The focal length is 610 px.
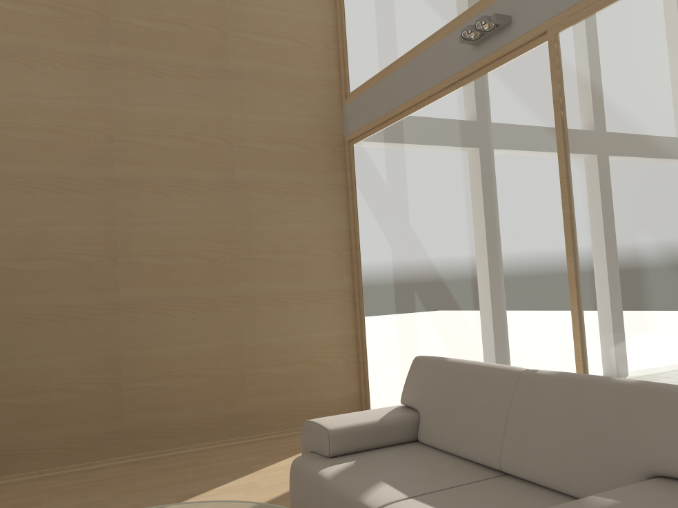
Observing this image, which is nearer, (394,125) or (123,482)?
(123,482)

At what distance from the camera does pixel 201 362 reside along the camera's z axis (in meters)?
5.10

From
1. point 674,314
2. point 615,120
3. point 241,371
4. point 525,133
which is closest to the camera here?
point 674,314

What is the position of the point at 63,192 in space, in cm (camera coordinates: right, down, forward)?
(-214, -48, 475)

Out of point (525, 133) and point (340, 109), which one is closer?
point (525, 133)

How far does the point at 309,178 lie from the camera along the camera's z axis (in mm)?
5673

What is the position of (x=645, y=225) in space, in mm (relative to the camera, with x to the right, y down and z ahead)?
(1489, -137, 2976)

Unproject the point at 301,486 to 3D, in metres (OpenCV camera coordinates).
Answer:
(-0.18, 1.10, 2.89)

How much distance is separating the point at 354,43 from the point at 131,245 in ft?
8.96

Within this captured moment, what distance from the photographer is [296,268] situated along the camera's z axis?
5544mm

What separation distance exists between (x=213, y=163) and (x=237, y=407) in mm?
2105

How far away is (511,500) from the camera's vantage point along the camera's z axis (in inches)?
88.3

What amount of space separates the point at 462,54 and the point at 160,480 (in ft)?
11.8

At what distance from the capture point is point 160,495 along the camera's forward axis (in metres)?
3.90

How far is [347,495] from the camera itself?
2.48m

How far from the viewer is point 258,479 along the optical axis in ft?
13.5

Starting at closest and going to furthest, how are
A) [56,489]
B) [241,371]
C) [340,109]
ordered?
1. [56,489]
2. [241,371]
3. [340,109]

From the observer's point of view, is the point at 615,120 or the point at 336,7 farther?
the point at 336,7

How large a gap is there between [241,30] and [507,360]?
3.69 meters

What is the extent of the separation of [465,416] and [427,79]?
2.72 m

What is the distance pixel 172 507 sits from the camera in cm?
256

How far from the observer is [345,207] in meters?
5.81

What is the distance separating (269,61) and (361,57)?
839mm
